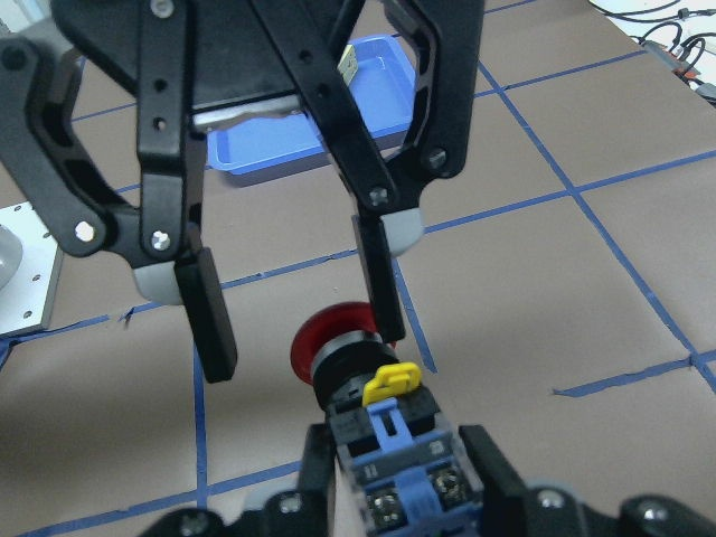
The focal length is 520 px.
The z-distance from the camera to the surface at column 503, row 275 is 579 mm.
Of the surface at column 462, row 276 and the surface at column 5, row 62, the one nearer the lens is the surface at column 5, row 62.
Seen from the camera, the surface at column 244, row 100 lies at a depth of 142 mm.
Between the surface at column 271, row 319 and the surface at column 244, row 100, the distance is 467 mm.
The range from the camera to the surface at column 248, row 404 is 530 mm.
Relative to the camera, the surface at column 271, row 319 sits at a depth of 592 mm.
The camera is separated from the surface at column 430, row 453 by 136 mm.
